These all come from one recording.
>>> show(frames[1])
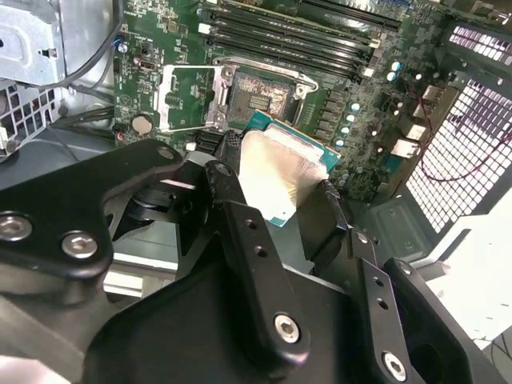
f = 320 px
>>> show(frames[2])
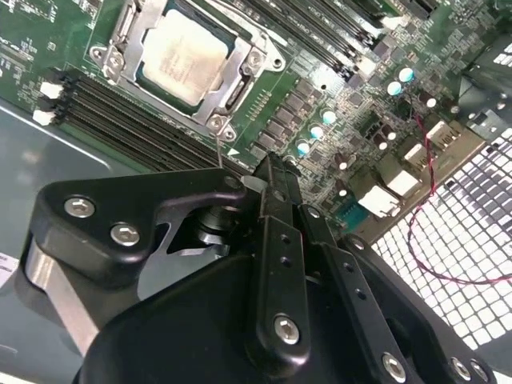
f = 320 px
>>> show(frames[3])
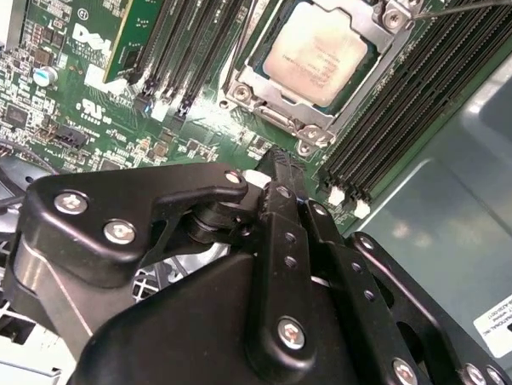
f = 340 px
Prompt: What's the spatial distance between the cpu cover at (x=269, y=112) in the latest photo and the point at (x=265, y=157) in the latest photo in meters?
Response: Roughly 0.037 m

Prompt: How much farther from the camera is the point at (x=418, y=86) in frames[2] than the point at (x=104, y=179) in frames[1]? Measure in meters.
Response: 0.113 m

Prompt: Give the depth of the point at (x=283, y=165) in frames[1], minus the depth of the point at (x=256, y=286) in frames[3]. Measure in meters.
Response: 0.069 m

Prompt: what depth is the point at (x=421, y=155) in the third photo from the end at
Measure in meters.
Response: Roughly 0.304 m

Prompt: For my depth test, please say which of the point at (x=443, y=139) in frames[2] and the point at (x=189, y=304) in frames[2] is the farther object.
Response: The point at (x=443, y=139) in frames[2]

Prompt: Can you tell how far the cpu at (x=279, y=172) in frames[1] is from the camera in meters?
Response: Roughly 0.145 m

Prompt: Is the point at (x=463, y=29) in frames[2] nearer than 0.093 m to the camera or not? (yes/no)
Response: No

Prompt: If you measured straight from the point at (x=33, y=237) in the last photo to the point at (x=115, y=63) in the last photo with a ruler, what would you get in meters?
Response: Roughly 0.109 m

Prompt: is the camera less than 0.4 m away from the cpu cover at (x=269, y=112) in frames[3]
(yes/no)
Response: Yes

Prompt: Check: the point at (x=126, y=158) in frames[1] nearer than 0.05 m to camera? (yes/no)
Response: No

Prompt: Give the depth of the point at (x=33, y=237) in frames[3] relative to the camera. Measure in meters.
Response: Roughly 0.066 m

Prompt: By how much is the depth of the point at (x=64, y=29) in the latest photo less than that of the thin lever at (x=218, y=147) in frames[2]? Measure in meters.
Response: 0.049 m

